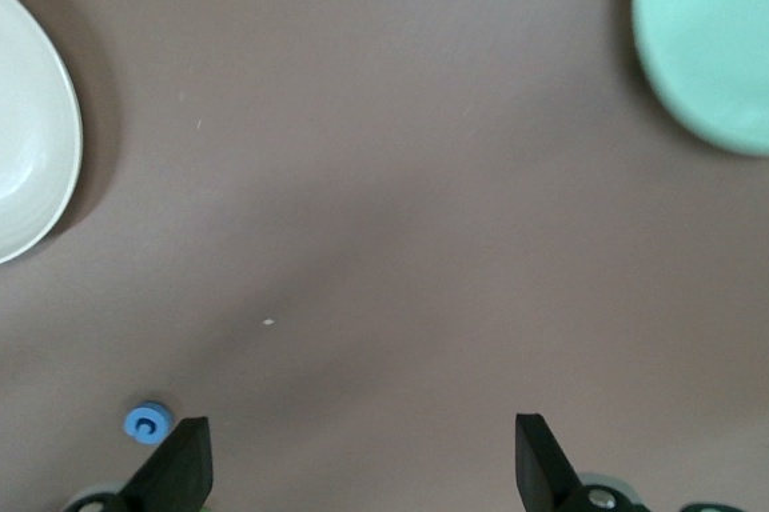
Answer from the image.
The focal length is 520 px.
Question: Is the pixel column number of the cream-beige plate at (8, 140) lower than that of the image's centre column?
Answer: yes

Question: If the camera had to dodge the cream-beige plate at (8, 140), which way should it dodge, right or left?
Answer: right

